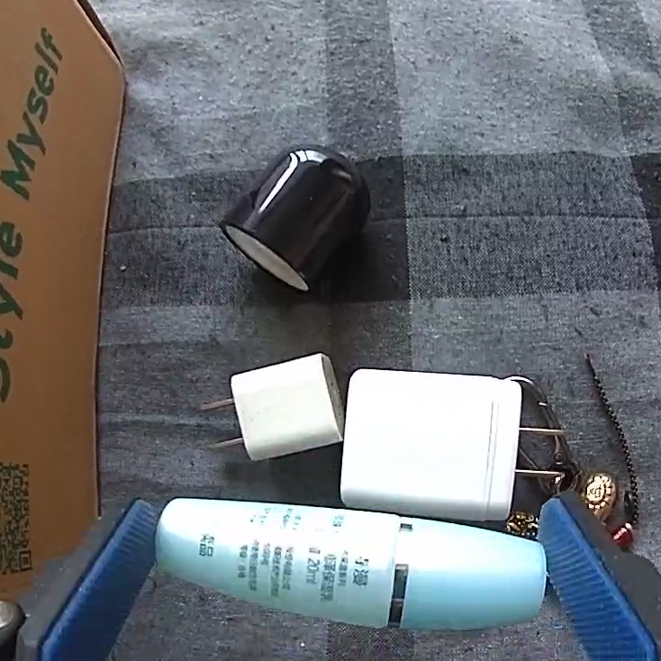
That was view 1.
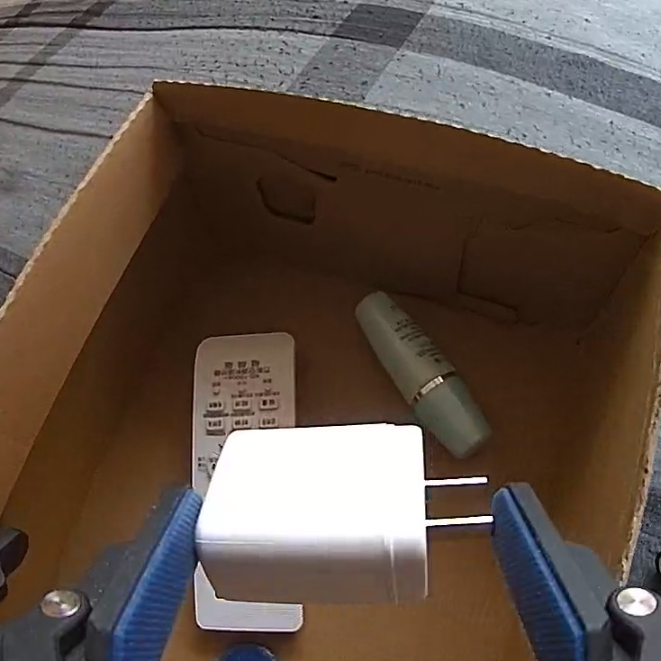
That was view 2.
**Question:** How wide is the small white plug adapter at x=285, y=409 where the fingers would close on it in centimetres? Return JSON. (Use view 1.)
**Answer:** {"result_cm": 3.1}

